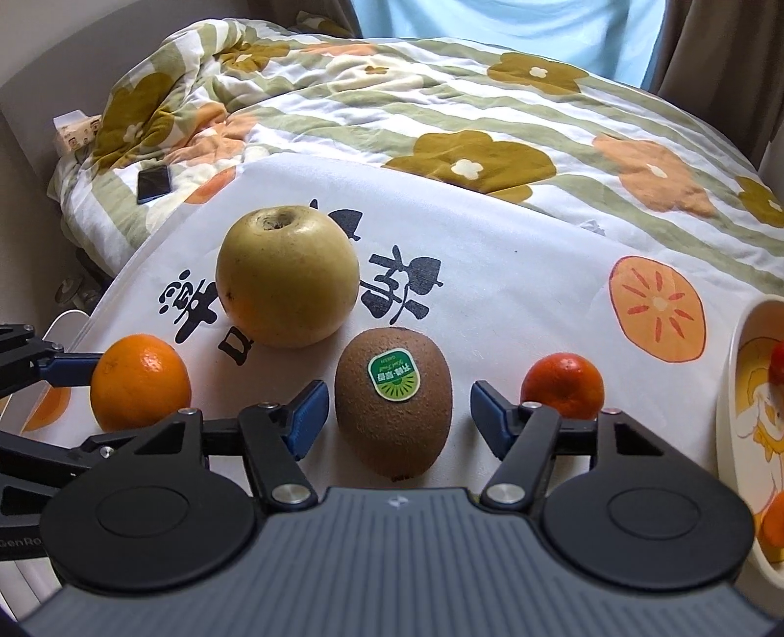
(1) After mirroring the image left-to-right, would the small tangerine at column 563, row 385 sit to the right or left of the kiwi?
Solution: left
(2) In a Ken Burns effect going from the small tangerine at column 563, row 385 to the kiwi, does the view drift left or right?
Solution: left
